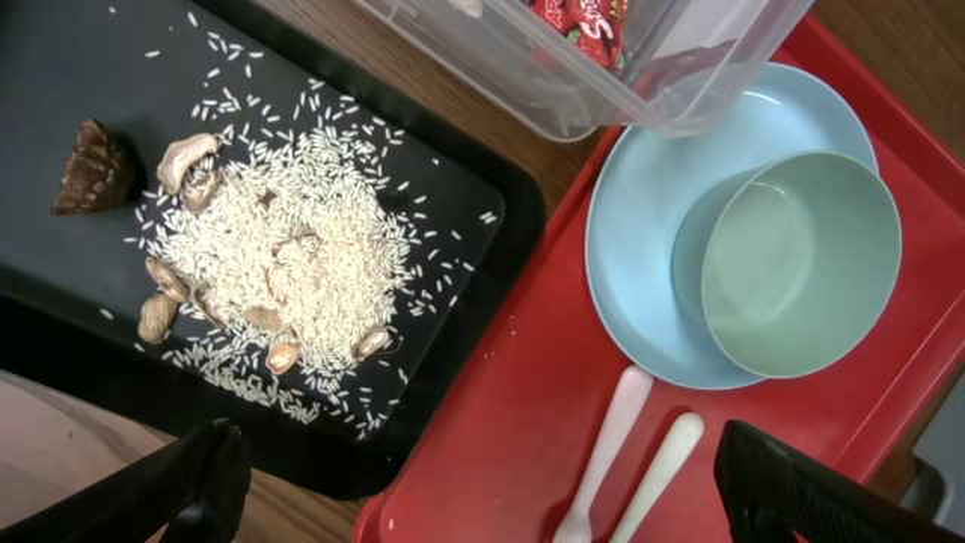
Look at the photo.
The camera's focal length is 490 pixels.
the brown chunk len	36mm.
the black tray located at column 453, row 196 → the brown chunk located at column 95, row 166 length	159mm.
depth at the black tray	261mm.
